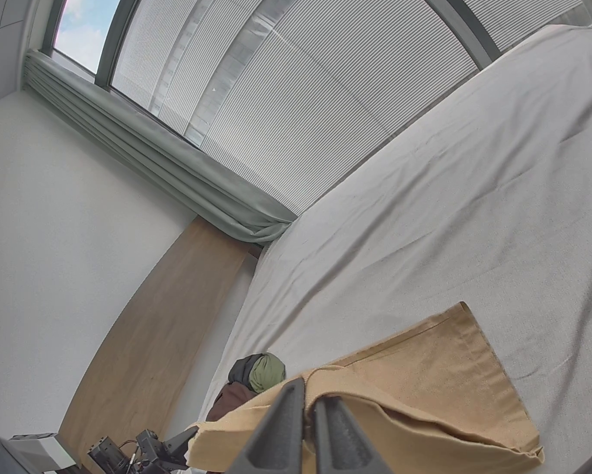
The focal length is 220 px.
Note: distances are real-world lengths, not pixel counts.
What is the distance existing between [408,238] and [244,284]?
3.518 feet

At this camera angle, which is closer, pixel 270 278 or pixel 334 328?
pixel 334 328

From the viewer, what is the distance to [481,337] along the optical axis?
205 mm

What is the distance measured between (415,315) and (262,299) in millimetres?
703

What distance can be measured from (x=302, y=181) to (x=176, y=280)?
2.827 ft

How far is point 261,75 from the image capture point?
983 millimetres

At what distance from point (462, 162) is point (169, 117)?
1501 mm

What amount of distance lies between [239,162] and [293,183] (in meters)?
0.35

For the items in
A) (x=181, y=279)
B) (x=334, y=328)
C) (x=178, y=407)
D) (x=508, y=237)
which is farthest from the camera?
(x=181, y=279)

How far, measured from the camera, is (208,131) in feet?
4.00

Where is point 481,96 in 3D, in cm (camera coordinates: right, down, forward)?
(57.9, -46.9, 52.4)

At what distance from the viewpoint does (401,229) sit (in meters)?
0.48

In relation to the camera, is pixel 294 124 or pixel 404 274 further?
pixel 294 124

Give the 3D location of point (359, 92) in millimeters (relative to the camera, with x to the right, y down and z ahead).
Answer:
(283, -678, 937)

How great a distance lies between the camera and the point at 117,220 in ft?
3.45

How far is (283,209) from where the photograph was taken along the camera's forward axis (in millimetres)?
1358

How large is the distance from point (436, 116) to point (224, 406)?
1172mm

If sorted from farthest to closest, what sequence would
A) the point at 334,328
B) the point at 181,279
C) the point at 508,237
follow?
the point at 181,279, the point at 334,328, the point at 508,237

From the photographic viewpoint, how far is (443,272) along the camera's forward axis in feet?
1.06

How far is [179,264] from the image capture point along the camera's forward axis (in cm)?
110.6

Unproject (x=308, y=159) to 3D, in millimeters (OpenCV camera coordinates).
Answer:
(65, -416, 1193)

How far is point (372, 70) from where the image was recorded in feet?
2.83

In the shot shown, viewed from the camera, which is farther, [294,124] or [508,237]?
[294,124]
